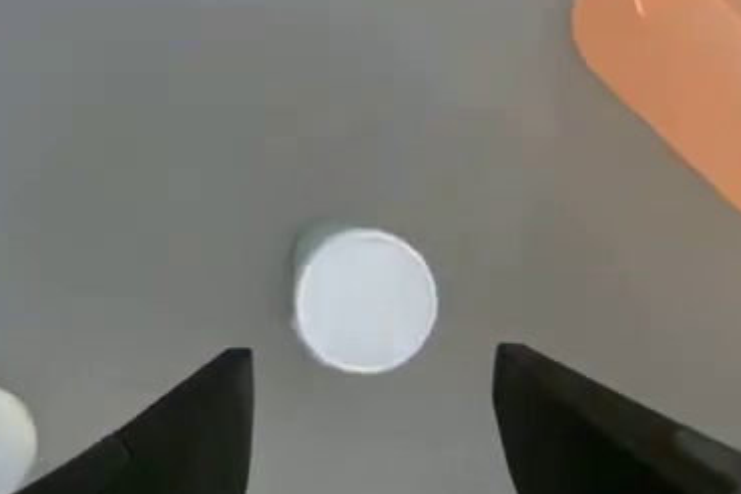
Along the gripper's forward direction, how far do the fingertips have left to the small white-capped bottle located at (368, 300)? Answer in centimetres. 1.9 cm
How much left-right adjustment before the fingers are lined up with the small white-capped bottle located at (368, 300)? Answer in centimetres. 0.4 cm left
